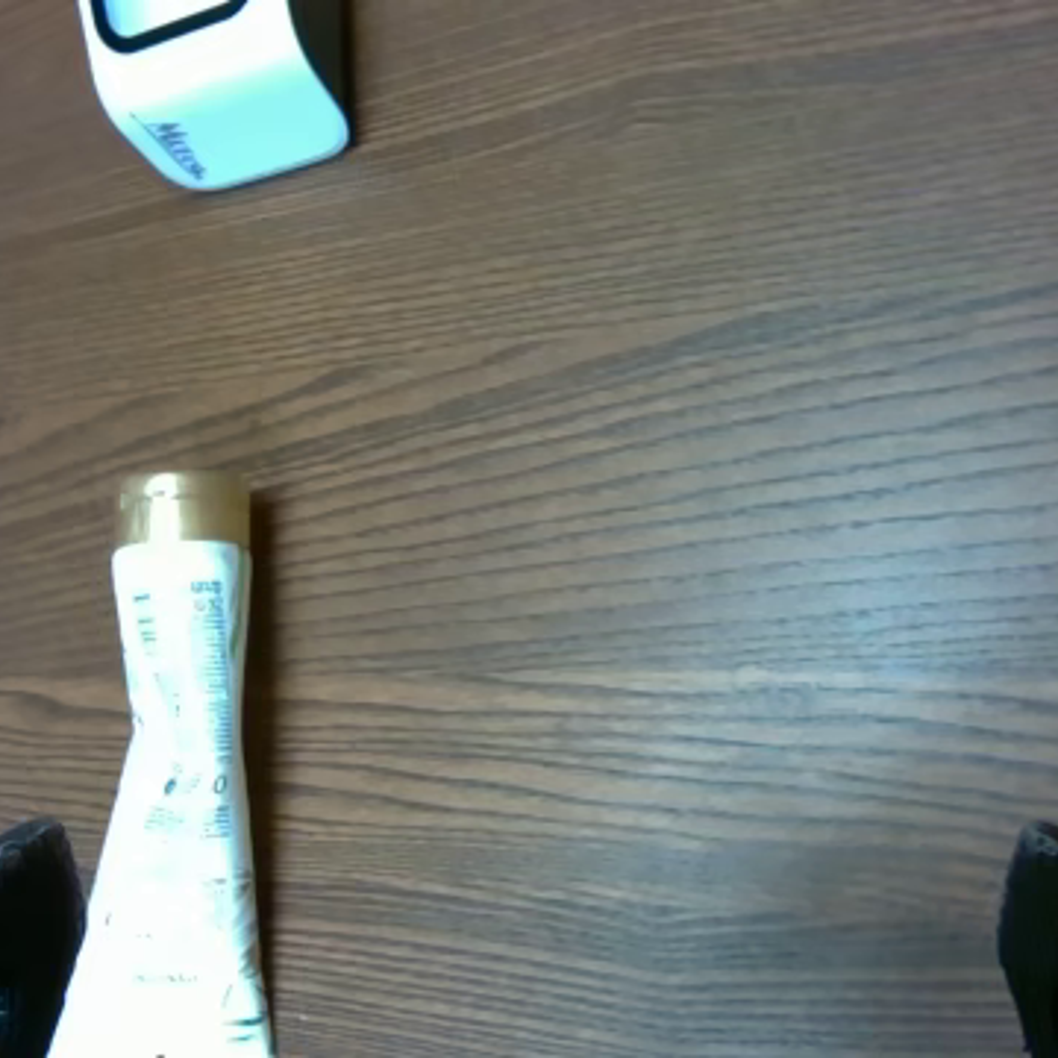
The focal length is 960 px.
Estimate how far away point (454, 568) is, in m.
0.342
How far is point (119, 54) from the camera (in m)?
0.360
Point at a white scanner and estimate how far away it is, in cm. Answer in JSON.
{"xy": [221, 74], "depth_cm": 35.3}
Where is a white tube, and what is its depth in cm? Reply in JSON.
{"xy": [168, 971], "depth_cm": 30.9}
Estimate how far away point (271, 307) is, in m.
0.394
